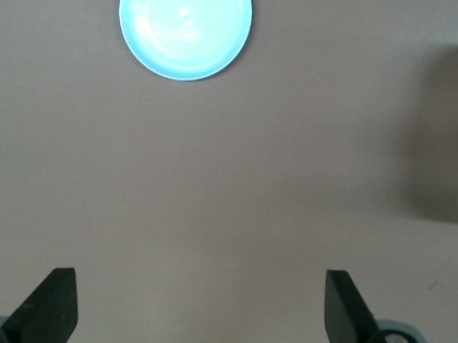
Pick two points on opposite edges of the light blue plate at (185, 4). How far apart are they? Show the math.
True size: about 18.6 cm
Edges: (119, 11), (251, 11)
Apparent size = 251 - 119 = 132 px
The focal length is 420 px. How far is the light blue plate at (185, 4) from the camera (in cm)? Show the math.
Depth = focal length * true size / apparent size = 420 * 18.6 / 132 = 59.2 cm
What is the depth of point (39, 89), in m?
0.63
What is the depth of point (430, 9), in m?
0.58
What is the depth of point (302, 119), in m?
0.62
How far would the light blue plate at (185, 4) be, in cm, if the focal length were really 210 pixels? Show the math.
Depth = focal length * true size / apparent size = 210 * 18.6 / 132 = 29.6 cm
